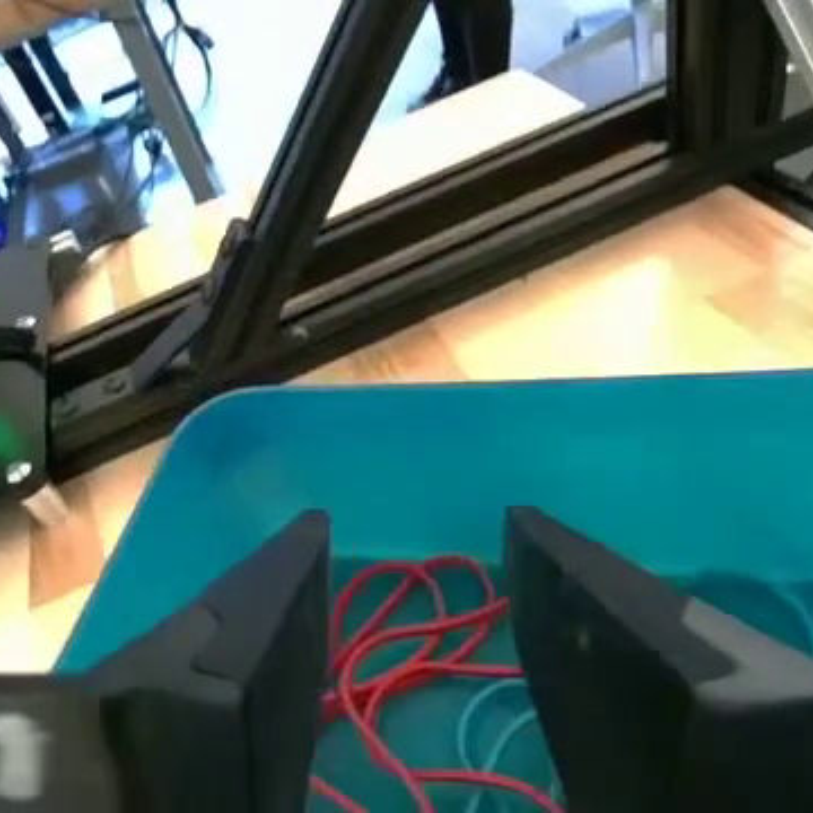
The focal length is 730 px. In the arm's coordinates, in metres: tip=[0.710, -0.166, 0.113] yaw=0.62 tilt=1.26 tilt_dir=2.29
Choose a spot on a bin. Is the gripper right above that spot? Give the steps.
Bin: at (714, 461)
Going straight down, the gripper lands at: (518, 790)
Offset right in the picture ≈ 0.060 m
Offset up in the picture ≈ 0.049 m
Picture right, in the arm's axes = (cos(yaw), sin(yaw)) = (cos(0.62), sin(0.62)) = (0.814, 0.581)
Picture up, in the arm's axes = (-sin(yaw), cos(yaw)) = (-0.581, 0.814)
Move = offset right · picture right + offset up · picture up = 0.060 · (0.814, 0.581) + 0.049 · (-0.581, 0.814) = (0.020, 0.075) m
New position = tip + move = (0.710, -0.166) + (0.020, 0.075) = (0.730, -0.091) m
Distance to move = √(0.020² + 0.075²) = 0.078 m
Lined up (within 0.02 m)? 0.078 ≥ 0.02, so no
